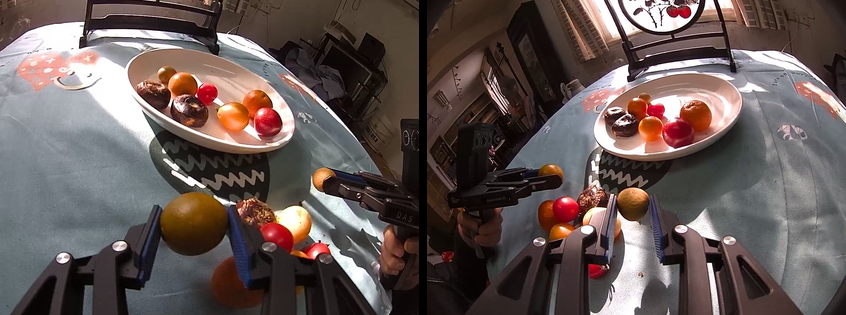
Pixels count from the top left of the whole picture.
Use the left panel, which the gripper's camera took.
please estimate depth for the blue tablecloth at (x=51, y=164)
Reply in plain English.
147 mm.
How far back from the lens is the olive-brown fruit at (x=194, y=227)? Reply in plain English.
Approximately 96 mm.
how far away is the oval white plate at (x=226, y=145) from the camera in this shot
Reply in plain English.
It's about 182 mm away.
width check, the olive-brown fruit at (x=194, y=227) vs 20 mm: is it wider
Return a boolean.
true
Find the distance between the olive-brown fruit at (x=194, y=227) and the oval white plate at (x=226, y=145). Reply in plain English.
Roughly 104 mm in a straight line.
